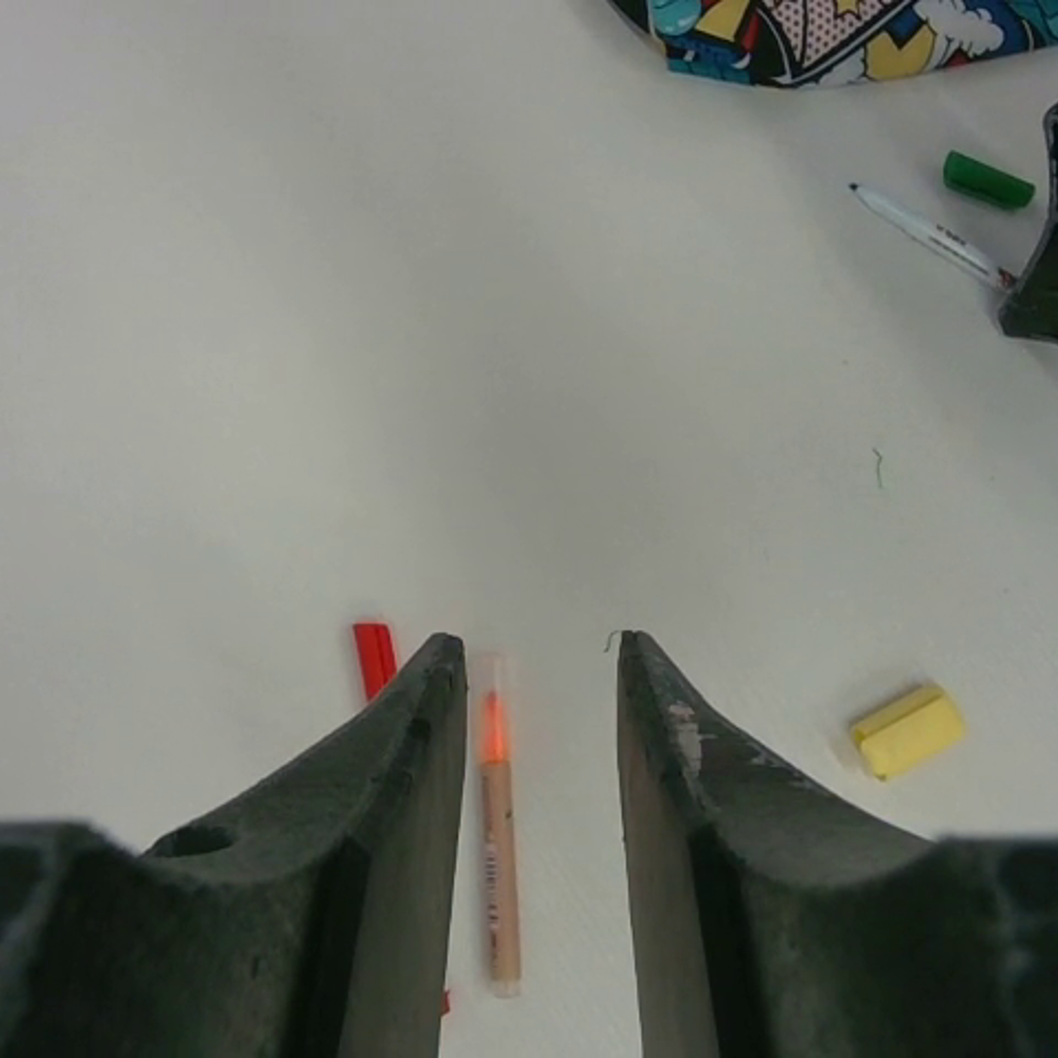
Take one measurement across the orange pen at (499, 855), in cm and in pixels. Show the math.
Actual size ≈ 12.1 cm
Endpoints: (489, 655), (507, 996)
Size in pixels = √((507 − 489)² + (996 − 655)²) = 341 px
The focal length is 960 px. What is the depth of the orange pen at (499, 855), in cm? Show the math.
Depth = focal length × actual size / size in pixels = 960 × 12.1 / 341 = 34.1 cm
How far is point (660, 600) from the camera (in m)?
0.376
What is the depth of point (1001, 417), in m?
0.409
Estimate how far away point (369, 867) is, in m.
0.068
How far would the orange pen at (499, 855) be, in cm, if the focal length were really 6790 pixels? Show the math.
Depth = focal length × actual size / size in pixels = 6790 × 12.1 / 341 = 240.9 cm
